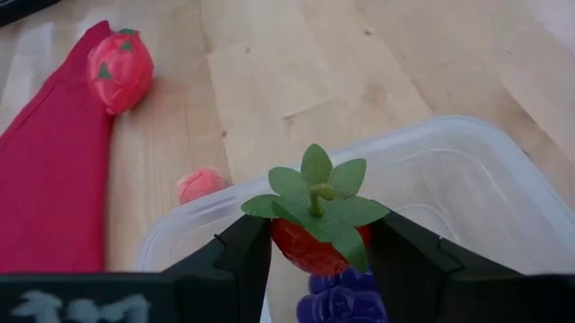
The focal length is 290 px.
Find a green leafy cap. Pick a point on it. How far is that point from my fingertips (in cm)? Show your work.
Where the fingertips would meet: at (316, 212), depth ≈ 10.9 cm
Green leafy cap: at (316, 201), depth ≈ 8.2 cm
Ahead = object depth - fingertip depth = 8.2 - 10.9 = -2.7 cm
Right of the fingertips ≈ -0.3 cm
Down from the fingertips ≈ -0.8 cm
Distance = sqrt(ahead^2 + right^2 + down^2) = sqrt((-2.7)^2 + (-0.3)^2 + (-0.8)^2) = 2.8 cm
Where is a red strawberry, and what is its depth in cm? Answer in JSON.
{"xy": [310, 254], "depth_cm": 8.4}
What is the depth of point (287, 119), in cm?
21.2
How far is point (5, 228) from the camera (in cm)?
22.6
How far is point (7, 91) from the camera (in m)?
0.315
